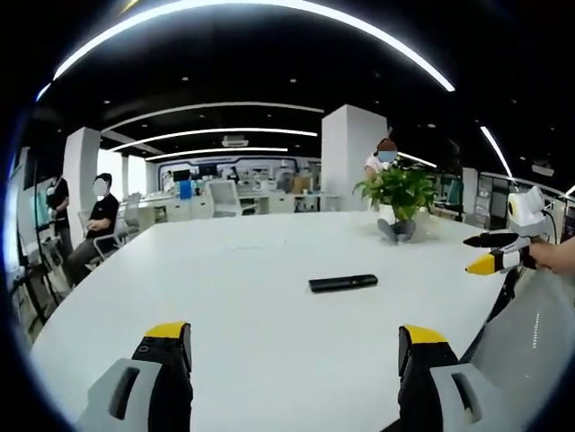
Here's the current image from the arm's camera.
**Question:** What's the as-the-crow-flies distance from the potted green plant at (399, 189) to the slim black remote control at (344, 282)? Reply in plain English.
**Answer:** That's roughly 0.517 metres.

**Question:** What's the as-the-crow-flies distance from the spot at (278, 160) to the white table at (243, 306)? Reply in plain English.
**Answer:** That's roughly 4.963 metres.

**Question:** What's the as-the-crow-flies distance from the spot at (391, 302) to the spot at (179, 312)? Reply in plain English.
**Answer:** That's roughly 0.393 metres.

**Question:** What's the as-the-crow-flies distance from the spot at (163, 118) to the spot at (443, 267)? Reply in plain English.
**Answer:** That's roughly 4.393 metres.

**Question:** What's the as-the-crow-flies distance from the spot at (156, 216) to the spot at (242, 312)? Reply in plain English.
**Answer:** That's roughly 2.689 metres.

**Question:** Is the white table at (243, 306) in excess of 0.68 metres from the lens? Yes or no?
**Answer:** No

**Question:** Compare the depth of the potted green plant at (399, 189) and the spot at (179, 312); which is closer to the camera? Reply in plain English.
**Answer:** Looks like the spot at (179, 312).

